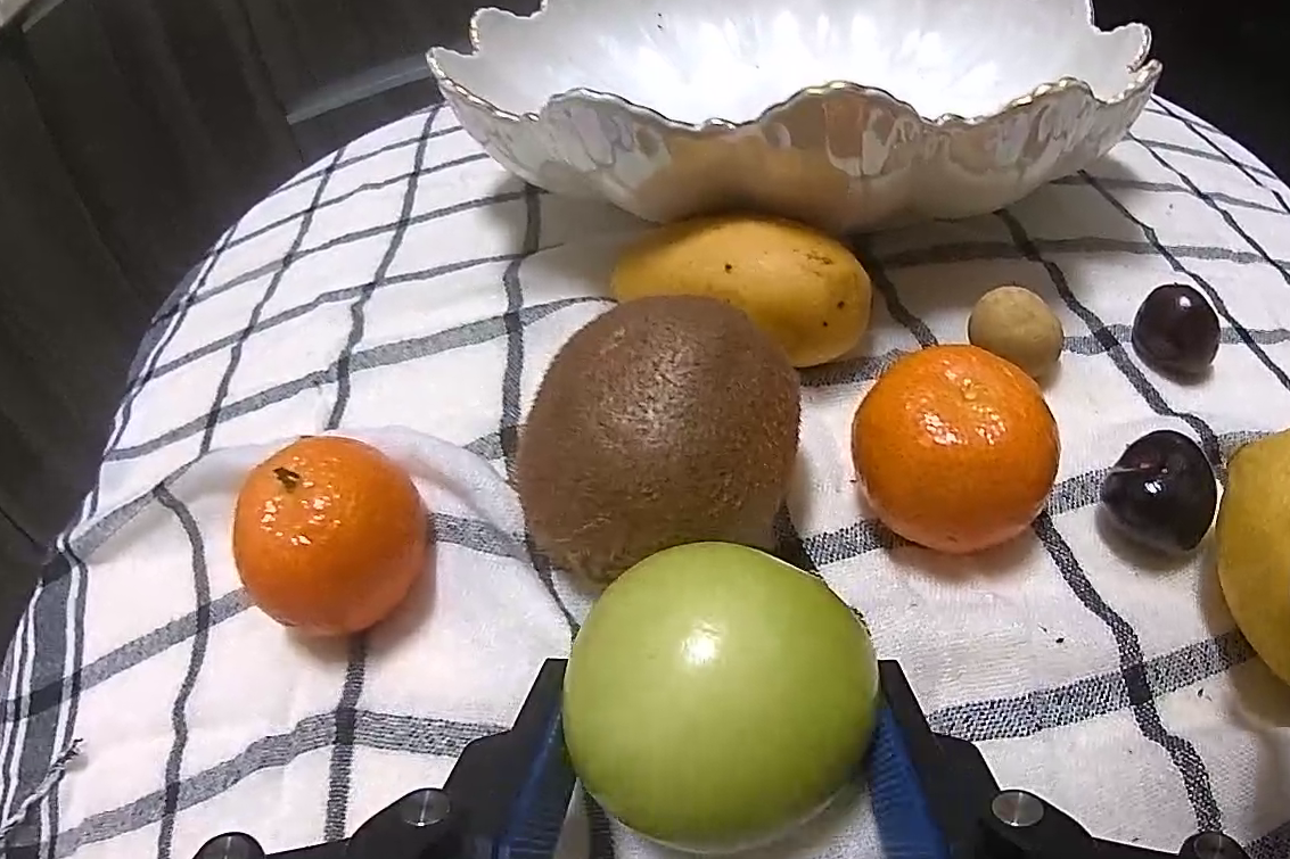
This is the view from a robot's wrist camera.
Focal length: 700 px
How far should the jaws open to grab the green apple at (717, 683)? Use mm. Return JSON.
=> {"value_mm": 45}
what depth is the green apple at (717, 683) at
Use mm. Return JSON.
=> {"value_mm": 89}
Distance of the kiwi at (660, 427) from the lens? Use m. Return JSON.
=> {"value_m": 0.125}
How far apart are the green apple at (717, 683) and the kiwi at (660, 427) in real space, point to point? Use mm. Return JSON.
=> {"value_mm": 52}
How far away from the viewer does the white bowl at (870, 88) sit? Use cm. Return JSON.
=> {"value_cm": 13.7}
